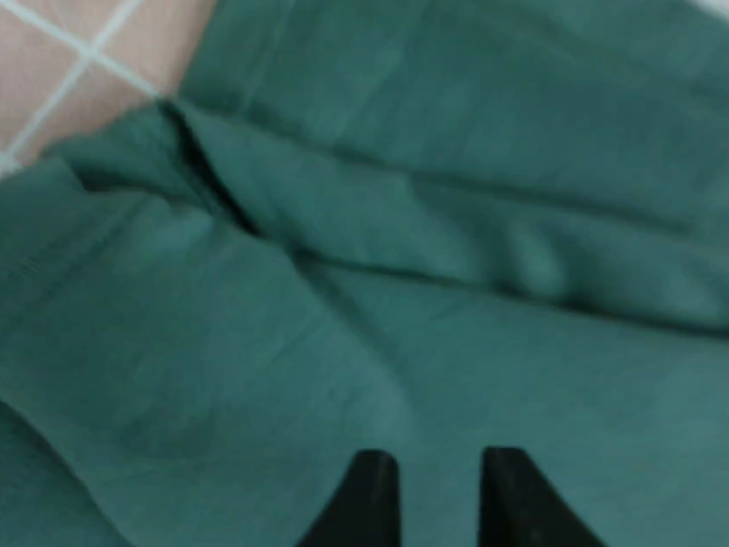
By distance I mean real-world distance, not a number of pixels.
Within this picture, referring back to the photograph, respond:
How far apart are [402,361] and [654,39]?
0.383 feet

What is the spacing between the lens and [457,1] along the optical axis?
0.231 metres

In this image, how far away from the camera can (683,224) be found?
20.7cm

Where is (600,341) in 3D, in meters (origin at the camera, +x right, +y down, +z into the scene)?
(0.058, 0.017, 0.191)

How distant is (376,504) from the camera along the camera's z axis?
0.309 feet

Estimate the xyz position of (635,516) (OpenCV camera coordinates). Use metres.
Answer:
(0.063, 0.056, 0.179)

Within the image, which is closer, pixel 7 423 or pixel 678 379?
pixel 678 379

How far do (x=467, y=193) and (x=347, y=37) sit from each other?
5.9 cm

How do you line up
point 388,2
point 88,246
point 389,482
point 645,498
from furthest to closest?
point 388,2 → point 88,246 → point 645,498 → point 389,482

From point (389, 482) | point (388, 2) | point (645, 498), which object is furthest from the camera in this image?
point (388, 2)

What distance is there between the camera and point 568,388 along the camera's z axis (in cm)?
18.8

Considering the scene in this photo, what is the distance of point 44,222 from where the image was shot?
0.202 metres

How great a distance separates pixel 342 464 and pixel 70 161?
108 millimetres

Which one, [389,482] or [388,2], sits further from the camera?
[388,2]

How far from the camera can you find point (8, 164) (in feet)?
0.762

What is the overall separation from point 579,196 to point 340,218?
2.57 inches

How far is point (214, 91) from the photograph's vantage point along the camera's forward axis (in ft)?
0.750

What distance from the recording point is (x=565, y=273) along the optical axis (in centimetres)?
20.1

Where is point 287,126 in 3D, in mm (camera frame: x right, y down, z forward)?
(-21, -41, 223)

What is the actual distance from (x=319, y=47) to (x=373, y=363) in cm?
9.3

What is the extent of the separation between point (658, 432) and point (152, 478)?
0.123 m

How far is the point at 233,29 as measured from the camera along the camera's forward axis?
0.233 metres

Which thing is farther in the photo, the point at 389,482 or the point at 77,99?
the point at 77,99
